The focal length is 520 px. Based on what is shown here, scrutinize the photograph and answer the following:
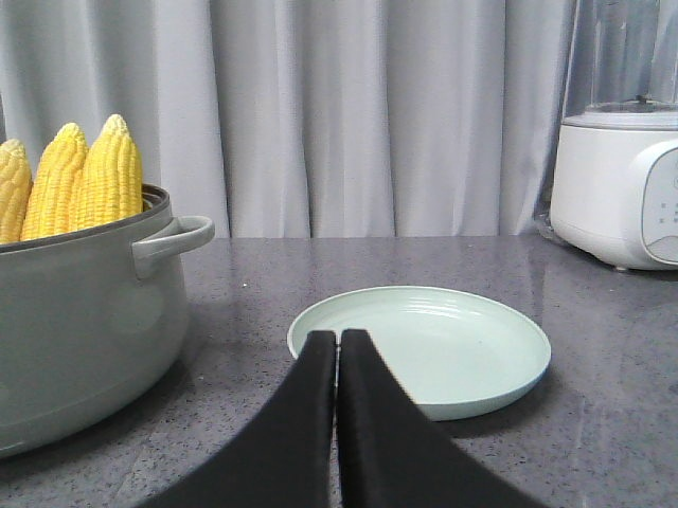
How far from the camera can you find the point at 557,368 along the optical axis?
0.415m

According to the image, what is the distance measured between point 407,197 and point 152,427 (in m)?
0.535

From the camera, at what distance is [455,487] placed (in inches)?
2.46

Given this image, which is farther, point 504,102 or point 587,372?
point 504,102

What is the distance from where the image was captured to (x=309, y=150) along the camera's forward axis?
30.73 inches

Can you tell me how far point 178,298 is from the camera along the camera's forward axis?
385mm

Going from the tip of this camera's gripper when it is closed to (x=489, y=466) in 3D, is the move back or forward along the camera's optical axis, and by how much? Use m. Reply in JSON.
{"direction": "forward", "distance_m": 0.189}

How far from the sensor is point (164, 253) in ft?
1.099

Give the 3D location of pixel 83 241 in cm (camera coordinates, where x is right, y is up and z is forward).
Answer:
(-14.7, -0.2, 30.4)

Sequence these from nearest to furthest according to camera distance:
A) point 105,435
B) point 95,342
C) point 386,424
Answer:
1. point 386,424
2. point 95,342
3. point 105,435

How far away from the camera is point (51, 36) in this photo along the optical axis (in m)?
0.750

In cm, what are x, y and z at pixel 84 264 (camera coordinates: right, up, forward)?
(-14.7, -1.5, 30.5)

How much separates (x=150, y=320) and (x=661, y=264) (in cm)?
53.9

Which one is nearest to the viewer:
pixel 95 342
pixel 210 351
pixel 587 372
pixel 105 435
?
pixel 95 342

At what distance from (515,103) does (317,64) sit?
0.943 feet

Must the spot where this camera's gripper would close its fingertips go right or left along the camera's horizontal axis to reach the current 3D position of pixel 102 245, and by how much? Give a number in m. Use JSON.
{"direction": "left", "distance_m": 0.141}

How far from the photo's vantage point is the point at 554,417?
13.94 inches

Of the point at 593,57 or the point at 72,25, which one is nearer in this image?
the point at 593,57

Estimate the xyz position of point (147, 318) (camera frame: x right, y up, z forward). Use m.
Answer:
(-0.127, -0.053, 0.349)

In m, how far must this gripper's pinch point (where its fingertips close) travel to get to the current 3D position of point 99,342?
0.244

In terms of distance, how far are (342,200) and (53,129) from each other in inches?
17.32

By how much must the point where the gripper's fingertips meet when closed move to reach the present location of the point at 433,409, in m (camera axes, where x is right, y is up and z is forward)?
(0.057, -0.074, 0.203)

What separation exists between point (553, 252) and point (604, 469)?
437 mm

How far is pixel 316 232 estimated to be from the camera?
0.813m

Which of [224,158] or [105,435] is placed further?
[224,158]

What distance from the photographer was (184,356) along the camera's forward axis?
444mm

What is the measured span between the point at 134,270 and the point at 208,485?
0.296 m
